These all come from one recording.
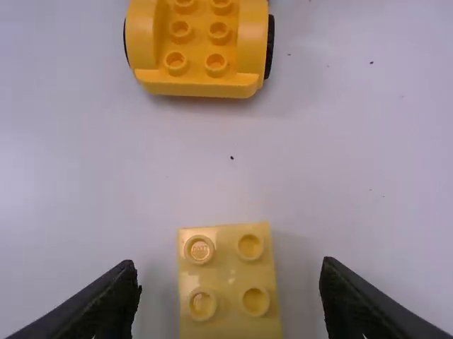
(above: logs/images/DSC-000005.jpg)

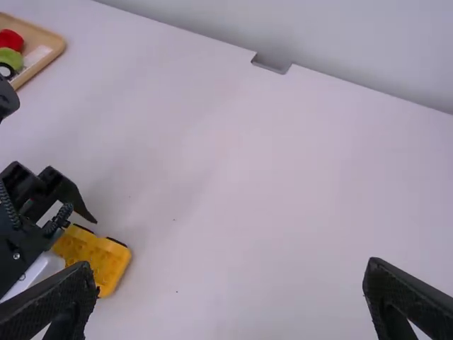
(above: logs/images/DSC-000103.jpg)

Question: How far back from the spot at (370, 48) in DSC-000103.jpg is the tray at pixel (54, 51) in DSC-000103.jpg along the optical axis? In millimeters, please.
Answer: 94

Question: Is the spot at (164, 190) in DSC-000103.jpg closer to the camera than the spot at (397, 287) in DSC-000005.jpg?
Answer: no

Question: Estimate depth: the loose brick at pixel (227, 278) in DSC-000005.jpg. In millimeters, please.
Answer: 88

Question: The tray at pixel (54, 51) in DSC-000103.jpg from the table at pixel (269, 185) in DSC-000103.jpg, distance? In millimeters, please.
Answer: 462

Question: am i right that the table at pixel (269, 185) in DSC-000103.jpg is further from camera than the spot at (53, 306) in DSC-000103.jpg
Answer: yes

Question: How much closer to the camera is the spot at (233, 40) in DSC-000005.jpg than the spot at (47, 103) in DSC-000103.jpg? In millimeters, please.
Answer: 342

